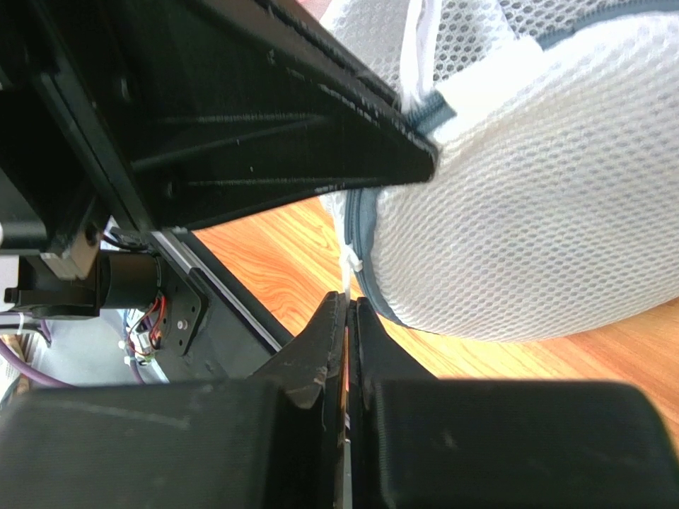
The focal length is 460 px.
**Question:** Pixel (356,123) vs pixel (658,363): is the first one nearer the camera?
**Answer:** yep

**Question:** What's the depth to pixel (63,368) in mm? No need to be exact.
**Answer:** 685 millimetres from the camera.

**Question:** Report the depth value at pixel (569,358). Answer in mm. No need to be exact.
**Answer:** Estimated at 238 millimetres.

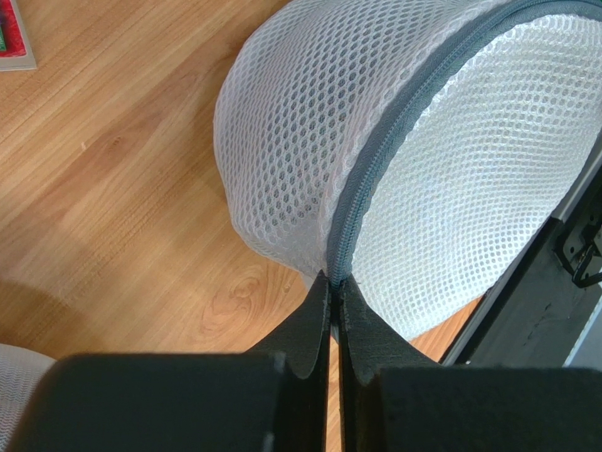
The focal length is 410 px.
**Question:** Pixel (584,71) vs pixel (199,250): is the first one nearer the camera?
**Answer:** yep

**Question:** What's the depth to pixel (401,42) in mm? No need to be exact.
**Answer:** 121 millimetres from the camera.

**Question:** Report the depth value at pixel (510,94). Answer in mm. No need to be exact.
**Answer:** Estimated at 140 millimetres.

